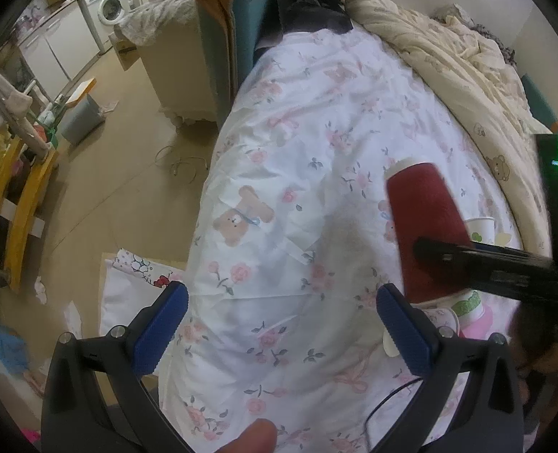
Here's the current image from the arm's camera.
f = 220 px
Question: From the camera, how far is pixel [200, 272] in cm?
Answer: About 21.9 centimetres from the camera.

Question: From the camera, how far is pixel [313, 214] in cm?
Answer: About 24.8 centimetres from the camera.

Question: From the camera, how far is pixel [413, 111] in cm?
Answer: About 33.1 centimetres from the camera.

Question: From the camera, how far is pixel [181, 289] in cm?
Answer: About 10.3 centimetres from the camera.

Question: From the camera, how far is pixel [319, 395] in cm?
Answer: About 19.1 centimetres from the camera.

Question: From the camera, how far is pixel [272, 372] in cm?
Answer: About 19.8 centimetres from the camera.

